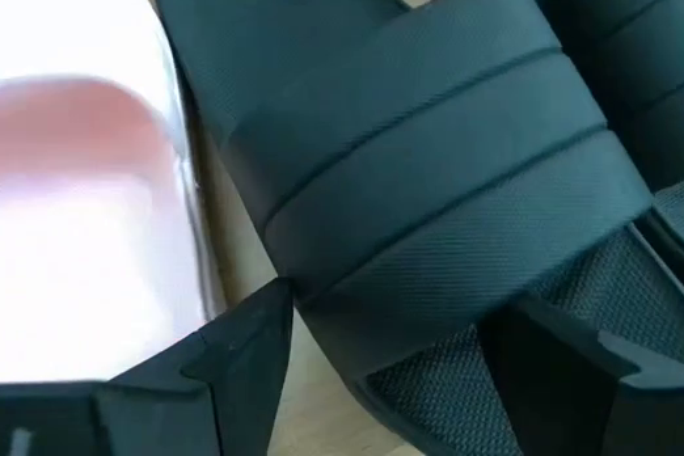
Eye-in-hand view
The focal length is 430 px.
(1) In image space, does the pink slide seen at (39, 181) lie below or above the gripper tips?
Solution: Above
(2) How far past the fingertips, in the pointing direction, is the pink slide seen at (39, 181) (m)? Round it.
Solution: 0.03
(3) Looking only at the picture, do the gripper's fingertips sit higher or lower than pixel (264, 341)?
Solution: Higher
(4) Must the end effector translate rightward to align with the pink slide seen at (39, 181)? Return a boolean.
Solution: False
